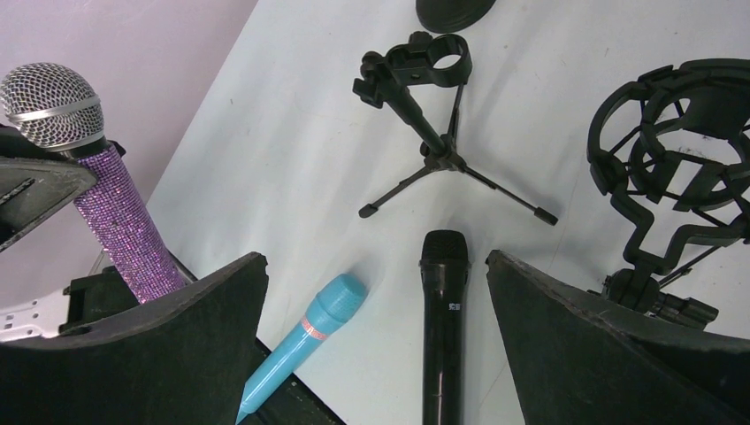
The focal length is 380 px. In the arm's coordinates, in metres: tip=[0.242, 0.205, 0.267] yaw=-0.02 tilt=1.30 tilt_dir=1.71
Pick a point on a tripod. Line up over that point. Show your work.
Tripod: pixel (401, 70)
Going straight down, the gripper lands at: (510, 318)
Offset right in the picture ~ -0.014 m
Offset up in the picture ~ 0.144 m
Picture right, in the arm's axes = (cos(yaw), sin(yaw)) = (cos(-0.02), sin(-0.02)) = (1.000, -0.020)
Picture up, in the arm's axes = (-sin(yaw), cos(yaw)) = (0.020, 1.000)
Move = offset right * picture right + offset up * picture up = -0.014 * (1.000, -0.020) + 0.144 * (0.020, 1.000) = (-0.011, 0.144) m
Goal = tip + move = (0.242, 0.205) + (-0.011, 0.144) = (0.231, 0.349) m
Length of the move = sqrt((-0.011)**2 + 0.144**2) = 0.144 m
Lined up before the move (within 0.02 m)? 0.144 >= 0.02, so no
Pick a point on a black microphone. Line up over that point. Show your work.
Black microphone: pixel (444, 265)
Going straight down, the gripper lands at: (510, 318)
Offset right in the picture ~ -0.044 m
Offset up in the picture ~ 0.046 m
Picture right, in the arm's axes = (cos(yaw), sin(yaw)) = (cos(-0.02), sin(-0.02)) = (1.000, -0.020)
Picture up, in the arm's axes = (-sin(yaw), cos(yaw)) = (0.020, 1.000)
Move = offset right * picture right + offset up * picture up = -0.044 * (1.000, -0.020) + 0.046 * (0.020, 1.000) = (-0.043, 0.047) m
Goal = tip + move = (0.242, 0.205) + (-0.043, 0.047) = (0.199, 0.252) m
Length of the move = sqrt((-0.043)**2 + 0.047**2) = 0.064 m
Lined up before the move (within 0.02 m)? 0.064 >= 0.02, so no
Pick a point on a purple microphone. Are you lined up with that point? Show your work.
Purple microphone: pixel (48, 96)
Going straight down, the gripper lands at: (510, 318)
Offset right in the picture ~ -0.201 m
Offset up in the picture ~ 0.114 m
Picture right, in the arm's axes = (cos(yaw), sin(yaw)) = (cos(-0.02), sin(-0.02)) = (1.000, -0.020)
Picture up, in the arm's axes = (-sin(yaw), cos(yaw)) = (0.020, 1.000)
Move = offset right * picture right + offset up * picture up = -0.201 * (1.000, -0.020) + 0.114 * (0.020, 1.000) = (-0.199, 0.118) m
Goal = tip + move = (0.242, 0.205) + (-0.199, 0.118) = (0.043, 0.323) m
Length of the move = sqrt((-0.199)**2 + 0.118**2) = 0.231 m
Lined up (within 0.02 m)? 0.231 >= 0.02, so no
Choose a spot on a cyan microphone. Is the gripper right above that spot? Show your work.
Cyan microphone: pixel (340, 298)
Going straight down, the gripper lands at: (510, 318)
Offset right in the picture ~ -0.164 m
Offset up in the picture ~ 0.024 m
Picture right, in the arm's axes = (cos(yaw), sin(yaw)) = (cos(-0.02), sin(-0.02)) = (1.000, -0.020)
Picture up, in the arm's axes = (-sin(yaw), cos(yaw)) = (0.020, 1.000)
Move = offset right * picture right + offset up * picture up = -0.164 * (1.000, -0.020) + 0.024 * (0.020, 1.000) = (-0.164, 0.027) m
Goal = tip + move = (0.242, 0.205) + (-0.164, 0.027) = (0.078, 0.232) m
Length of the move = sqrt((-0.164)**2 + 0.027**2) = 0.166 m
Lined up (within 0.02 m)? 0.166 >= 0.02, so no
